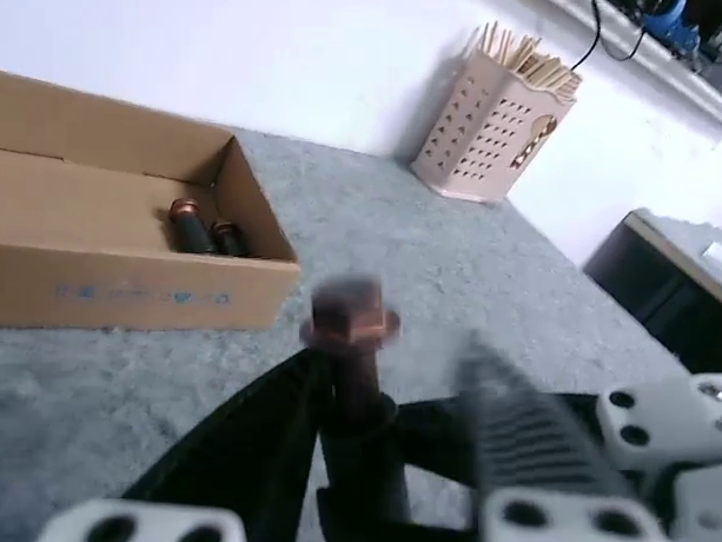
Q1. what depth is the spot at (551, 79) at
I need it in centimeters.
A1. 67 cm

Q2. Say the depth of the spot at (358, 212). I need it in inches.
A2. 20 in

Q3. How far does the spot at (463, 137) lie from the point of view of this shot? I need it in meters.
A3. 0.63 m

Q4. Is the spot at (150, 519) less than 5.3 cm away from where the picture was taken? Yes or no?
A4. no

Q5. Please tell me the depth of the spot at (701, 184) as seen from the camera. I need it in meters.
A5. 1.23 m

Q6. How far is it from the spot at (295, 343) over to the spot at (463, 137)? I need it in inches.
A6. 16 in

